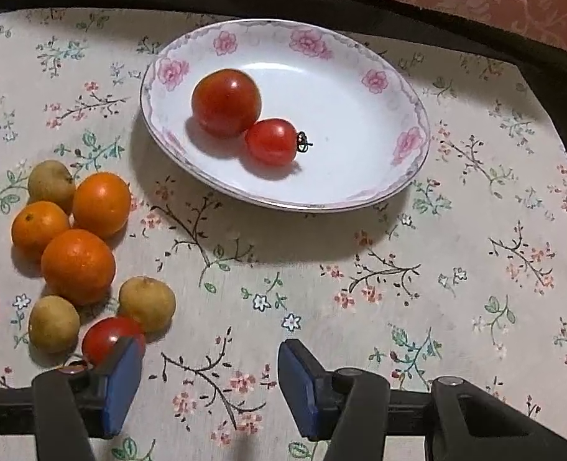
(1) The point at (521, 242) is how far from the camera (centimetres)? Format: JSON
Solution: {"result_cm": 29.0}
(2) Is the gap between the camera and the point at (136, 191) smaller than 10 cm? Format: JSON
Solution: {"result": false}
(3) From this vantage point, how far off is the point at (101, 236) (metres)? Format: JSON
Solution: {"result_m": 0.227}
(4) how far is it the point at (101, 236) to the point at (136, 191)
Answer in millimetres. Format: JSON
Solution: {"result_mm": 42}
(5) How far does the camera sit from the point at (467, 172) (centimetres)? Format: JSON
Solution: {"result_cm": 31.9}
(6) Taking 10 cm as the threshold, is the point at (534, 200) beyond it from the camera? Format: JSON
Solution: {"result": true}
